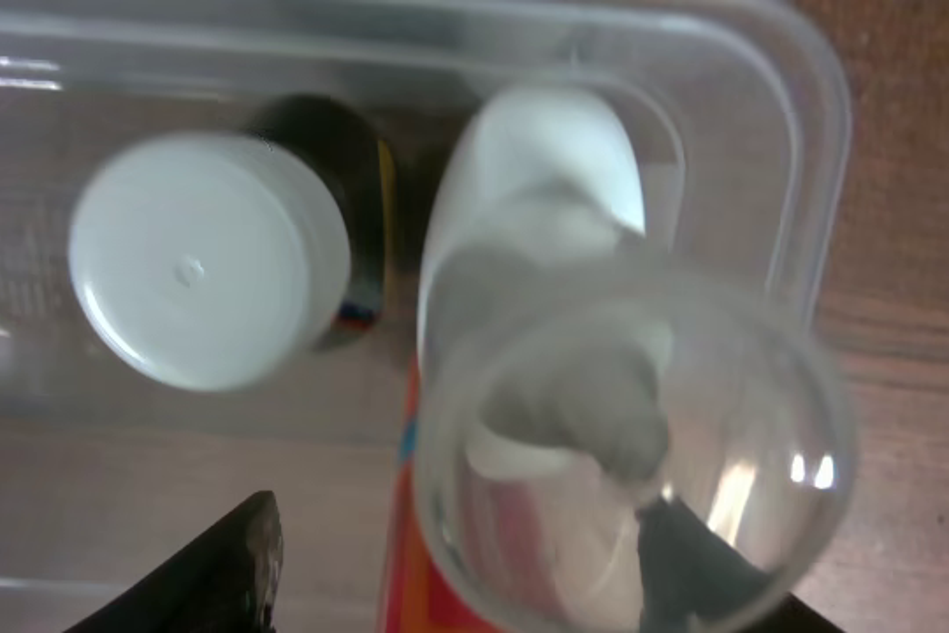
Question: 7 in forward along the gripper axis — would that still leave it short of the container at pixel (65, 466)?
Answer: no

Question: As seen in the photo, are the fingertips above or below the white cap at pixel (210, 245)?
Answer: below

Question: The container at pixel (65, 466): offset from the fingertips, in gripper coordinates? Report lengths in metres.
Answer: 0.13 m to the left, then 0.06 m down, then 0.09 m forward

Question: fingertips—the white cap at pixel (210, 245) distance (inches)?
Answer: 2 in

